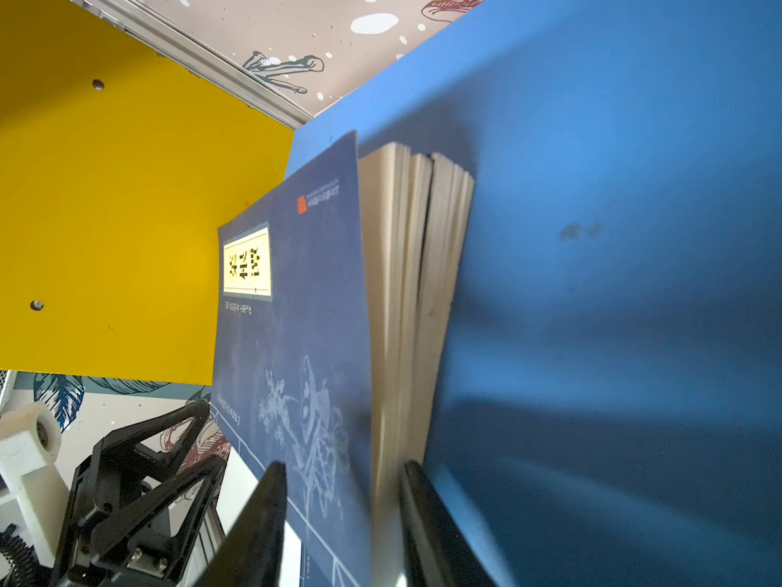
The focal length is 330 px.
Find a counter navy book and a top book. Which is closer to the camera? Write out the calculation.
Counter navy book: pixel (290, 396), depth ~ 13.3 cm
Top book: pixel (342, 253), depth ~ 10.2 cm
Compare the depths: 10.2 < 13.3
Closer to the camera: top book
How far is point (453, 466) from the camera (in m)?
0.101
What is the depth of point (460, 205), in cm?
11.0
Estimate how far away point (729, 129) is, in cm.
6.7
